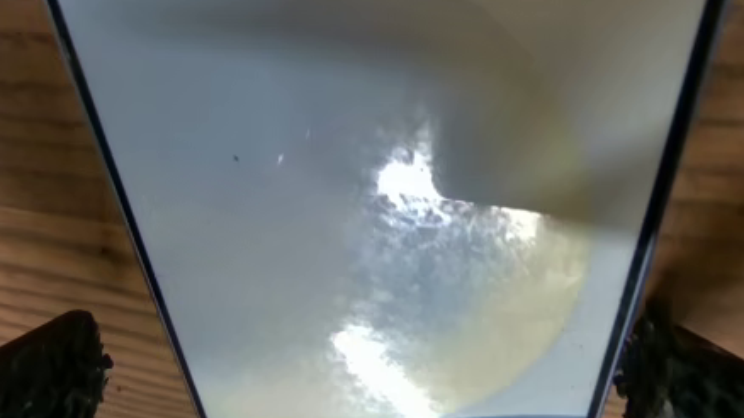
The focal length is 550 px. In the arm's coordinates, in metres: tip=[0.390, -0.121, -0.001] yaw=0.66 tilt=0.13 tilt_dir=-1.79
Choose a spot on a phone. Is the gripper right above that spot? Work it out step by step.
Phone: pixel (374, 131)
Going straight down, the gripper lands at: (369, 344)
Error right in the image ~ 0.000 m
Error up in the image ~ 0.043 m
Image right, in the arm's axes = (cos(yaw), sin(yaw)) = (cos(0.66), sin(0.66)) = (0.790, 0.613)
Image up, in the arm's axes = (-sin(yaw), cos(yaw)) = (-0.613, 0.790)
Move = error right * image right + error up * image up = 0.000 * (0.790, 0.613) + 0.043 * (-0.613, 0.790) = (-0.026, 0.034) m
New position = tip + move = (0.390, -0.121) + (-0.026, 0.034) = (0.364, -0.087) m
Distance to move = sqrt((-0.026)**2 + 0.034**2) = 0.043 m
Lined up (within 0.02 m)? 0.043 >= 0.02, so no
